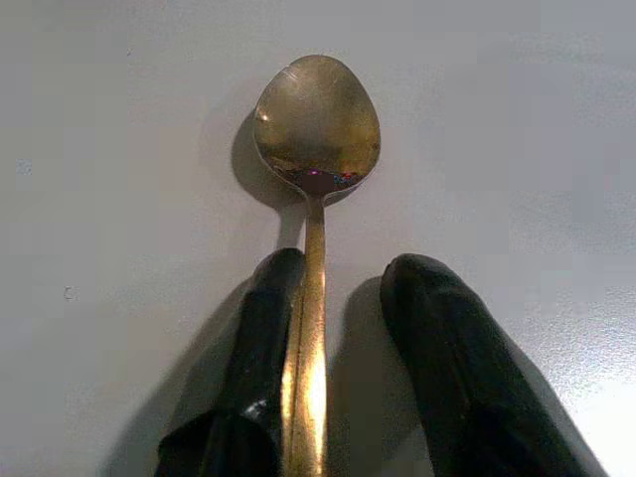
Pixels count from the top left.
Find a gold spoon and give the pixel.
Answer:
(315,179)
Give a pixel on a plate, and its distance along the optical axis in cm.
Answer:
I can't tell, because I don't see any plate.
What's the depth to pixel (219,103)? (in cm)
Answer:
Somewhere near 13.9 centimeters.
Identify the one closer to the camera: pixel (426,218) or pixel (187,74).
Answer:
Going with pixel (426,218).
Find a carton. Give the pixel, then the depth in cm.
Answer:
I can't see the carton here.
